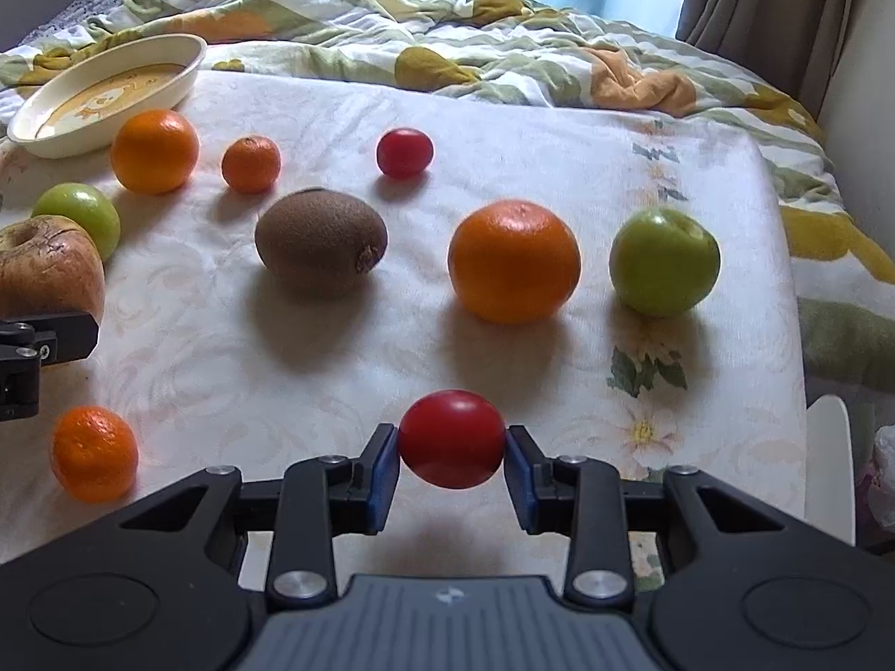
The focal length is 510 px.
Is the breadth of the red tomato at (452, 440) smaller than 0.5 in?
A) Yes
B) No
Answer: B)
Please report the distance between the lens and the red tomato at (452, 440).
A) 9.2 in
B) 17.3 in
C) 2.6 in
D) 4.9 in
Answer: D)
